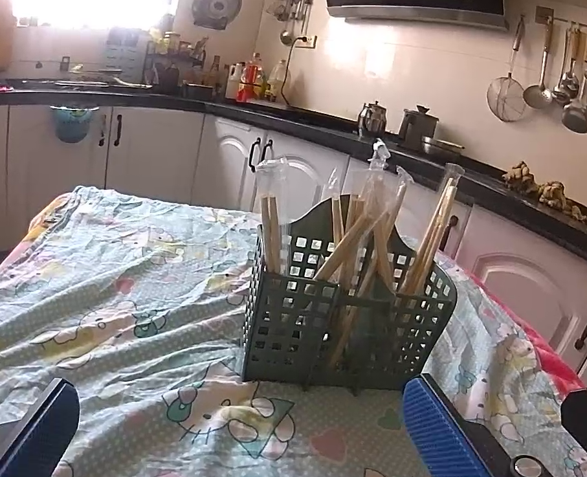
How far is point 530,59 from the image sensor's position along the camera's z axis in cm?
113.7

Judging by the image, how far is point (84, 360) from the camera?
293mm

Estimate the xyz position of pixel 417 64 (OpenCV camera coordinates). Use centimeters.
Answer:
(53.2, -72.3, 149.8)

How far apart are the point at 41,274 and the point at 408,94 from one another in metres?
1.53

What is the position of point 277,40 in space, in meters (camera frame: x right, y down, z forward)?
(-0.055, -1.136, 2.093)

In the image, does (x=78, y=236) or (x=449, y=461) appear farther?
(x=78, y=236)

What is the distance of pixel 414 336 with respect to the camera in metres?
0.34

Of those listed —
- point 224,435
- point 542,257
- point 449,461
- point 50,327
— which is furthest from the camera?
point 542,257

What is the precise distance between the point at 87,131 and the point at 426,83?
1329mm

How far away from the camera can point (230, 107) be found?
149.2 cm

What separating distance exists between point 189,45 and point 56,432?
221.6 centimetres

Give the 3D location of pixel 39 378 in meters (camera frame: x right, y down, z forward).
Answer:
(-0.198, 0.108, 0.254)

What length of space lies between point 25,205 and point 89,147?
34.0 cm

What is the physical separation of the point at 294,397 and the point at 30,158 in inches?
55.09

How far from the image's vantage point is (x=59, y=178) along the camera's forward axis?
1.34 metres

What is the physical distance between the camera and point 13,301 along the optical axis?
334mm

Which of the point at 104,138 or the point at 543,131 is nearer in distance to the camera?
the point at 543,131

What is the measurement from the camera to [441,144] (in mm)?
1199

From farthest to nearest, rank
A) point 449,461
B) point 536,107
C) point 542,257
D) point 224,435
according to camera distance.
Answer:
point 536,107 → point 542,257 → point 224,435 → point 449,461

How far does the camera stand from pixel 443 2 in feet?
4.15

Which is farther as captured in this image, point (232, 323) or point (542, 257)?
point (542, 257)

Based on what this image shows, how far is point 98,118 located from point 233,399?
54.79 inches

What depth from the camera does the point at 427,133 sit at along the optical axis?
1.40m
